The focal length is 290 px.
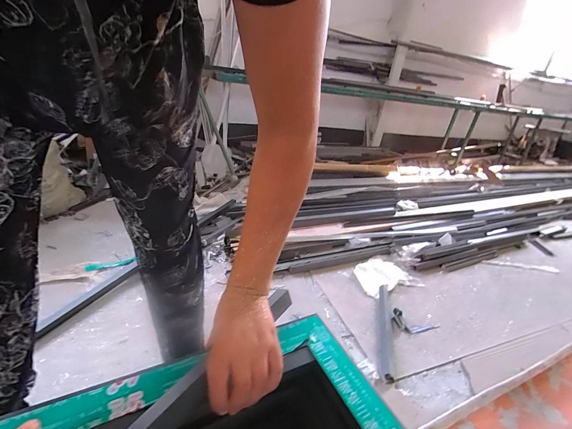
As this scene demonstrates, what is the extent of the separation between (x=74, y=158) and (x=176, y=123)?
70.15 inches

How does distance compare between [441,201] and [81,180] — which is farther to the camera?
[441,201]

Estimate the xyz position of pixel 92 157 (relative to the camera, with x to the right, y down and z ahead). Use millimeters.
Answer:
(-1239, -366, 1828)

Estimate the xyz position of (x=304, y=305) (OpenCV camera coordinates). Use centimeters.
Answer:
(6.7, 33.9, 106.4)

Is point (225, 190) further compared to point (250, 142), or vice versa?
point (250, 142)

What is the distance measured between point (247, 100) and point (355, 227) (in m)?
1.581

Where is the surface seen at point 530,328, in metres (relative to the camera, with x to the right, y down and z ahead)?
(0.901, 0.419, 1.051)

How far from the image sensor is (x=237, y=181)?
1918mm

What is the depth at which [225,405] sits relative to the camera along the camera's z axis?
0.319 m

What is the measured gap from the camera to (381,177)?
2440 mm

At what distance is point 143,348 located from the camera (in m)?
0.791

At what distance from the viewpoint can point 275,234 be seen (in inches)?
13.97

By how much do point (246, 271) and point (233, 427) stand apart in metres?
0.273

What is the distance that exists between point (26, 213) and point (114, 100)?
264 millimetres

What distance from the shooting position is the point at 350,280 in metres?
1.188

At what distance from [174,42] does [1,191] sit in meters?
0.329

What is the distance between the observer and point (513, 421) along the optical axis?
72.7 cm

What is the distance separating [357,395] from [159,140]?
0.446 m

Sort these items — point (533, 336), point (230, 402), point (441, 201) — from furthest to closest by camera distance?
point (441, 201) > point (533, 336) > point (230, 402)

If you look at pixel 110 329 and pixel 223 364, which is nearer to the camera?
pixel 223 364

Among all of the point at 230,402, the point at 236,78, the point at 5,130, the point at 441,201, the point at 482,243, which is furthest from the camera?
the point at 441,201

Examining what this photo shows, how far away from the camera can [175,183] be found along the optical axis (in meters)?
0.478

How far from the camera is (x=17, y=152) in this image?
412mm
